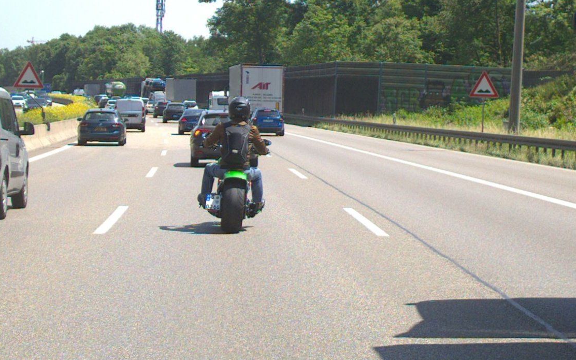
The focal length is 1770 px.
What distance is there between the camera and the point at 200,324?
41.3 feet

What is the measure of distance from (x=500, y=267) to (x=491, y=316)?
4.15 metres

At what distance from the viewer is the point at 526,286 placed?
51.2ft

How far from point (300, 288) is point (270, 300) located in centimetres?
100

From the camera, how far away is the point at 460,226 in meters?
23.6

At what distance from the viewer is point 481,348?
452 inches

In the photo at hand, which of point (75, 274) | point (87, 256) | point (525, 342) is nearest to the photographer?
point (525, 342)

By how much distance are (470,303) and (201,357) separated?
3.82 meters

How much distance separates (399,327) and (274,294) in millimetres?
2383

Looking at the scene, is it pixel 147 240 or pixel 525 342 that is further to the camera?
pixel 147 240

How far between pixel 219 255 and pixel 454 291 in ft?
12.9

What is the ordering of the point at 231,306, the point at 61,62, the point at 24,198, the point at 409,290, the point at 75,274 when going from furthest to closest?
the point at 61,62
the point at 24,198
the point at 75,274
the point at 409,290
the point at 231,306

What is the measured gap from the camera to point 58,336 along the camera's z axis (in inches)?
465

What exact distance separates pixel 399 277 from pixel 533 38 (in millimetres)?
53784

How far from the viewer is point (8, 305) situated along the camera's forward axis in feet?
44.6

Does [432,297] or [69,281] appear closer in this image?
[432,297]

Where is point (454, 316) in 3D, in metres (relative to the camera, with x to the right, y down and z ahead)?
(1.23, 1.01, 13.26)

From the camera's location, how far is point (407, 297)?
14.5 meters

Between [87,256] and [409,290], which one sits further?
[87,256]

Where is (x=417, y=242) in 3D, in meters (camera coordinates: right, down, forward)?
(1.48, 0.70, 20.21)

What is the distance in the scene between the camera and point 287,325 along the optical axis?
41.3 feet

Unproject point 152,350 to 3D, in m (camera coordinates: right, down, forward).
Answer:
(-0.85, 1.06, 11.11)

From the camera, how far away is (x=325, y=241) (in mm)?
20493
